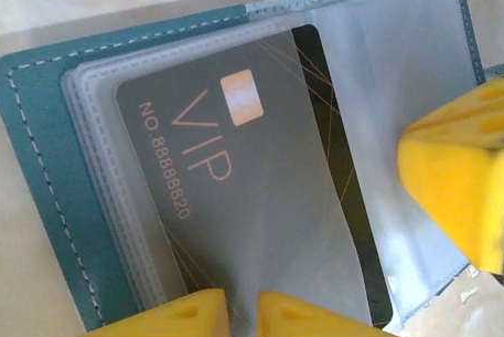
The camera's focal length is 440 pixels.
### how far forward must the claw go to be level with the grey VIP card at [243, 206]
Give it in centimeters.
1.4 cm.

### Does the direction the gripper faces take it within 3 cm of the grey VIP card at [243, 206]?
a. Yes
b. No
a

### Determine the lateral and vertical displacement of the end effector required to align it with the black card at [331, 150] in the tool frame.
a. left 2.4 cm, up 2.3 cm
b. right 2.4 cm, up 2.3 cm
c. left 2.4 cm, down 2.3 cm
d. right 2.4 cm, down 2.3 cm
b

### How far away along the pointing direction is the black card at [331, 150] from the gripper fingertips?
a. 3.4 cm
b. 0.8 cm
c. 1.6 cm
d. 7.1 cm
a

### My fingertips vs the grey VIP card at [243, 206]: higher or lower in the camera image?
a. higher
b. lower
b

